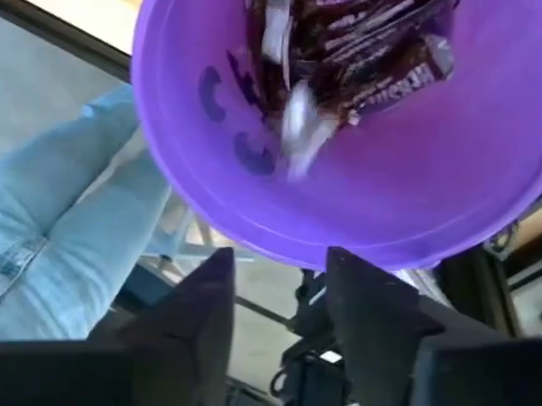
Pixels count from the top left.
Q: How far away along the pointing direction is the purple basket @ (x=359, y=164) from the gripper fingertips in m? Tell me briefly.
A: Looks like 0.106 m.
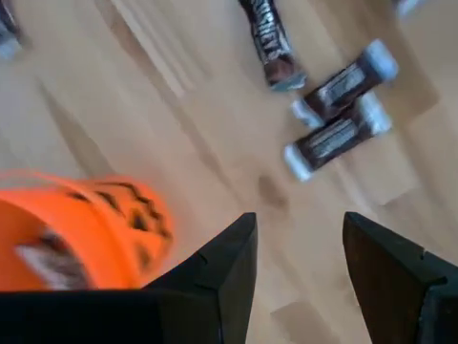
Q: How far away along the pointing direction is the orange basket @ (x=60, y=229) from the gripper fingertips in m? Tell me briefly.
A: Looks like 0.055 m.
